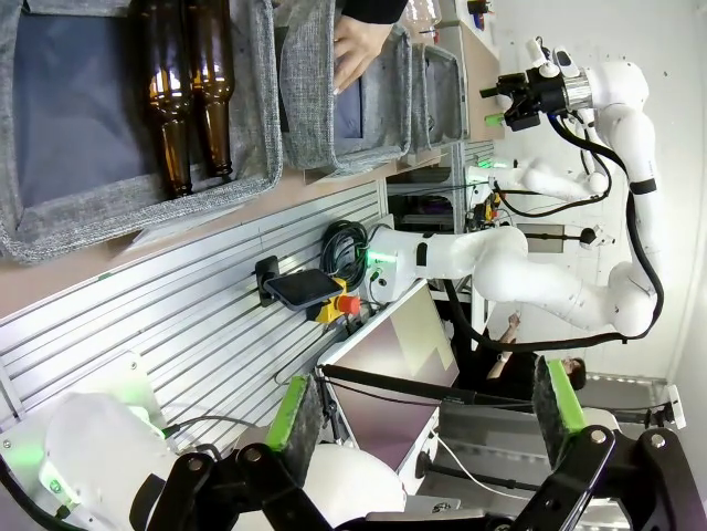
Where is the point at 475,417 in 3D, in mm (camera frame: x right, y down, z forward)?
(1130, 1351, 3433)

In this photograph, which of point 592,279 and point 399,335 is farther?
point 592,279

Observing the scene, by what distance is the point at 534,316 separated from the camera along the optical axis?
3.515 meters

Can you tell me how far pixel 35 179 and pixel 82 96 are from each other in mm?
80

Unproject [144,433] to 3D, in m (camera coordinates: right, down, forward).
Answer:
(-0.230, 0.177, 0.374)

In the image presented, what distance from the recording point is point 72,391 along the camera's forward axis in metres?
0.390

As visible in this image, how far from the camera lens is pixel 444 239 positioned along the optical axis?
0.954 meters

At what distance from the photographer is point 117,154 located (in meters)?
0.299

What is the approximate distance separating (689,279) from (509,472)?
2.264 meters

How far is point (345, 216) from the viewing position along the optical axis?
0.925 metres

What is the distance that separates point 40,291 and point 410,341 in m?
0.972

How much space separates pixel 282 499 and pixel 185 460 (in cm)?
3.1

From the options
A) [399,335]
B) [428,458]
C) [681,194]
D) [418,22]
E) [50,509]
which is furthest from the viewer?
[681,194]

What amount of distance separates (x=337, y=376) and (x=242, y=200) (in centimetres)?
42.3

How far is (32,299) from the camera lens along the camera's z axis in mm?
242

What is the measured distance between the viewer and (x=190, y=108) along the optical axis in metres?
0.321

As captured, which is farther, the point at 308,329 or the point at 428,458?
the point at 428,458

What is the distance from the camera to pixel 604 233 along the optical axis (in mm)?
2900

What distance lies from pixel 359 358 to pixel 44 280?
73.8 centimetres

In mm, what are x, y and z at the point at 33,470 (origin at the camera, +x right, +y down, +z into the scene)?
(-381, 237, 321)

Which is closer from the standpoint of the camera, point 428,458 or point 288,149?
point 288,149

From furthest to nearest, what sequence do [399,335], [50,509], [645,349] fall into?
1. [645,349]
2. [399,335]
3. [50,509]

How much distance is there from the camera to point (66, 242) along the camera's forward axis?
209mm
